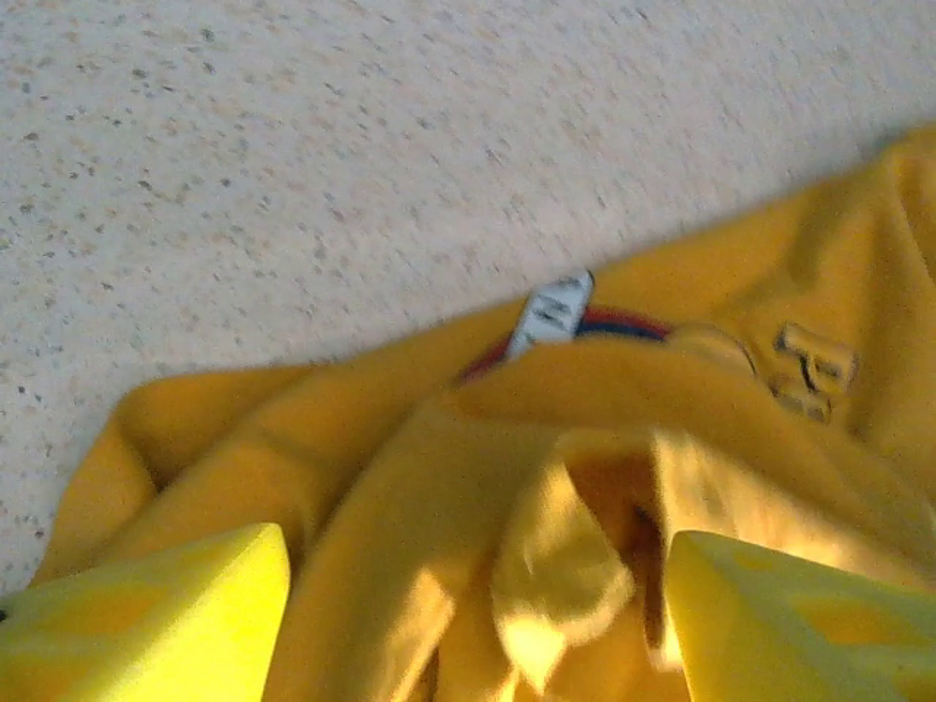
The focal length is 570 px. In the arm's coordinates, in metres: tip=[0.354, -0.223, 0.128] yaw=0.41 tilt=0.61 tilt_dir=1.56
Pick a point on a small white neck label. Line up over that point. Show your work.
Small white neck label: at (556, 307)
Going straight down, the gripper lands at: (413, 495)
Error right in the image ≈ 0.057 m
Error up in the image ≈ 0.058 m
Image right, in the arm's axes = (cos(yaw), sin(yaw)) = (cos(0.41), sin(0.41)) = (0.917, 0.399)
Image up, in the arm's axes = (-sin(yaw), cos(yaw)) = (-0.399, 0.917)
Move = error right × image right + error up × image up = 0.057 × (0.917, 0.399) + 0.058 × (-0.399, 0.917) = (0.029, 0.076) m
New position = tip + move = (0.354, -0.223) + (0.029, 0.076) = (0.383, -0.147) m
Length of the move = √(0.029² + 0.076²) = 0.081 m
Already lined up (within 0.02 m)? 0.081 ≥ 0.02, so no
